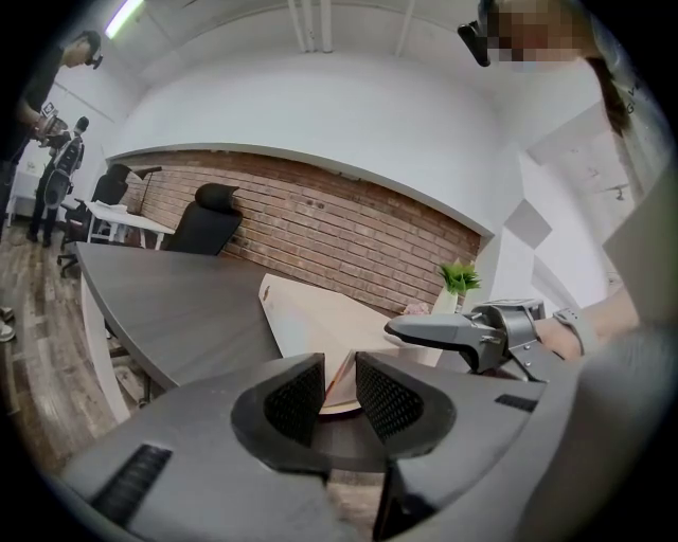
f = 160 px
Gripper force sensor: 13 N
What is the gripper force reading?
The gripper force reading is 13 N.
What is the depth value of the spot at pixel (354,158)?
77.3 cm.
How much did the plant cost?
I can't tell the plant's price from a photo.
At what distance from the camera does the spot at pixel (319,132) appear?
76.9 cm.
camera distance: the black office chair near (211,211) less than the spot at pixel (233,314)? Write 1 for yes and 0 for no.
0
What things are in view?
Grippers, dark table, flat beige object, green plant, black office chairs, white desk, brick wall, people
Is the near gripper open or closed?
It is mostly closed, with a small gap between its jaws.
